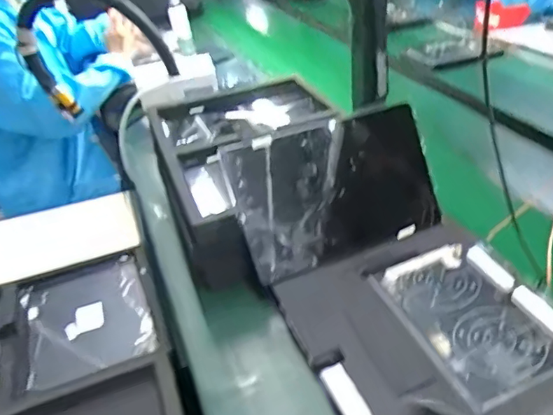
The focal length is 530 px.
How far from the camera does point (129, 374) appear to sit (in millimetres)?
689

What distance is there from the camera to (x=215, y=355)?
2.003ft

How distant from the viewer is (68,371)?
70.2 cm

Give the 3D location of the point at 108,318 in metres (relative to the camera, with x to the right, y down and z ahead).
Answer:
(-0.243, 0.163, 0.800)

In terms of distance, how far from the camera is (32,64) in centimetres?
97.6

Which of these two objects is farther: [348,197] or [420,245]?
[348,197]

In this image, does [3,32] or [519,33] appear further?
[519,33]

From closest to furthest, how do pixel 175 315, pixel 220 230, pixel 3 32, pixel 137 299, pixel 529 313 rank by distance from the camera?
pixel 529 313
pixel 220 230
pixel 175 315
pixel 137 299
pixel 3 32

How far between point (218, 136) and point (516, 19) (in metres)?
1.216

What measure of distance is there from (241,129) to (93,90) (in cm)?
44.8

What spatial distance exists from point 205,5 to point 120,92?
28.92 inches

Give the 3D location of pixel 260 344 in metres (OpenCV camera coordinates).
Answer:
(-0.017, 0.154, 0.592)

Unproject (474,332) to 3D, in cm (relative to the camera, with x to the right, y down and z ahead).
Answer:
(20.2, 12.7, 51.3)

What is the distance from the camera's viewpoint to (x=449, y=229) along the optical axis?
2.134 ft

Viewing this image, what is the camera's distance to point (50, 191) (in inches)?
50.62

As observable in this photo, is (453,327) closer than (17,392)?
Yes

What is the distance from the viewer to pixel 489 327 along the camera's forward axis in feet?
1.690

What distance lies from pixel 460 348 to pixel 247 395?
8.71 inches

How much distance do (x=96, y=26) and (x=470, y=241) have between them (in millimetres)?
1173

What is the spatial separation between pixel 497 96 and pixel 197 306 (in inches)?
38.08

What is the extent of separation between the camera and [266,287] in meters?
0.635

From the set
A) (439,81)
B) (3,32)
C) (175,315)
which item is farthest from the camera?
(439,81)

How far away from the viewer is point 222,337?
630 mm
